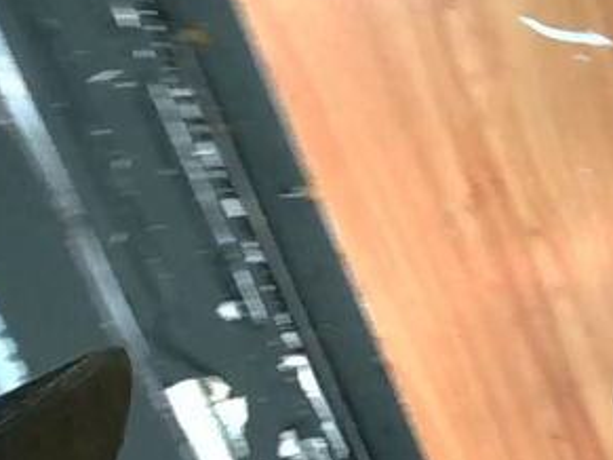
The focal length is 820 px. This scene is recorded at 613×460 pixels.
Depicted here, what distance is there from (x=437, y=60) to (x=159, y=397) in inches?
7.08

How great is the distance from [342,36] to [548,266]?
0.12 m

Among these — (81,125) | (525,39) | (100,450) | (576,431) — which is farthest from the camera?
(81,125)

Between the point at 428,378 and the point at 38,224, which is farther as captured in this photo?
the point at 38,224

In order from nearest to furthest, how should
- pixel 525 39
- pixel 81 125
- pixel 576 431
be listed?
pixel 525 39 → pixel 576 431 → pixel 81 125

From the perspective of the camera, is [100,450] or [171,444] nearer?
[100,450]

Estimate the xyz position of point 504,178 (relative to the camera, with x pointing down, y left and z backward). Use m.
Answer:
(-0.020, -0.076, -0.309)

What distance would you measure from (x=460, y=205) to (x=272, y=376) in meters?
0.10

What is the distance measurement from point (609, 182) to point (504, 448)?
11.6cm

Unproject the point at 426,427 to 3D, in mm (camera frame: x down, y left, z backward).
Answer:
(81, -50, -332)

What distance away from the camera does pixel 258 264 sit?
337 mm

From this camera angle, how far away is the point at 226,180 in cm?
33.3

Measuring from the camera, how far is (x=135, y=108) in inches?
13.18

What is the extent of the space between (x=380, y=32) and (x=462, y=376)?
138 millimetres

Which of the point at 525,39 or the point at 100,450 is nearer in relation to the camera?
the point at 100,450

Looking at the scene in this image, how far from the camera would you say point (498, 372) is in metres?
0.32

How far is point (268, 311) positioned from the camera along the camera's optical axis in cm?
33.9

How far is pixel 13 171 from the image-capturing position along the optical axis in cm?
34.7

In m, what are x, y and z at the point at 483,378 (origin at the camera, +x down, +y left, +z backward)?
(0.060, -0.071, -0.323)

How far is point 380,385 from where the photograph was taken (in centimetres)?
33.6

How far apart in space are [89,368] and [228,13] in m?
0.21

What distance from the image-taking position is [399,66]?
310mm

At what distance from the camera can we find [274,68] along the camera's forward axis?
32.0 cm
